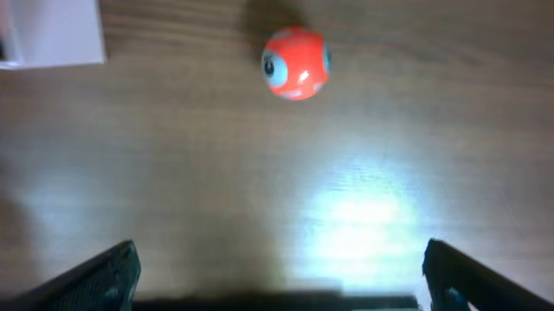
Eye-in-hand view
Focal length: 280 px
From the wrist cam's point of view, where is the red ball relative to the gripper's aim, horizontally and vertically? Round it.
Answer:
1 in to the right and 2 in up
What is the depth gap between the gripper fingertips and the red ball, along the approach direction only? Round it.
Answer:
7 in
